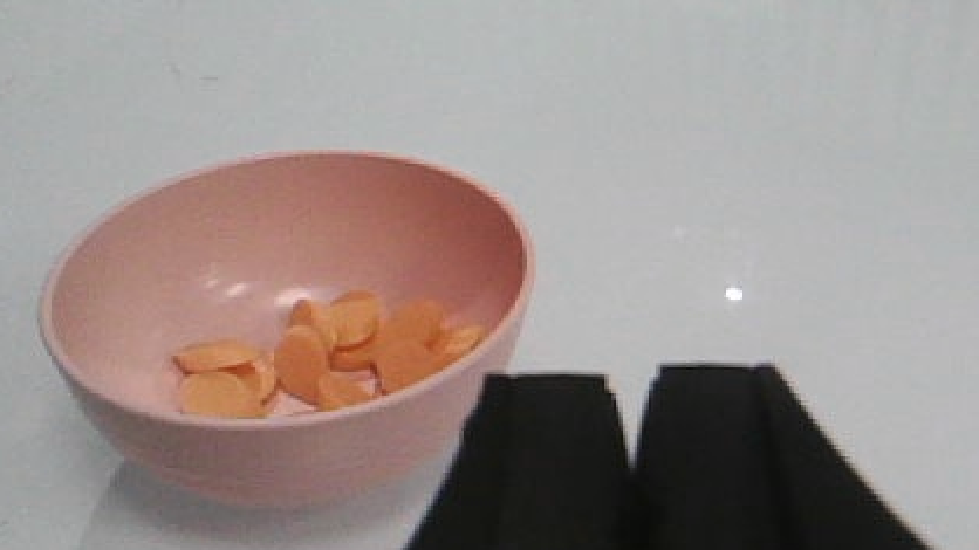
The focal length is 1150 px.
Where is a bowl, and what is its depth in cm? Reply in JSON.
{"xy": [207, 256], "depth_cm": 37.4}
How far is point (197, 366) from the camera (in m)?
0.36
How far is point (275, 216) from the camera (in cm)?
38.4
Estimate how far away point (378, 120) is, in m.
0.53
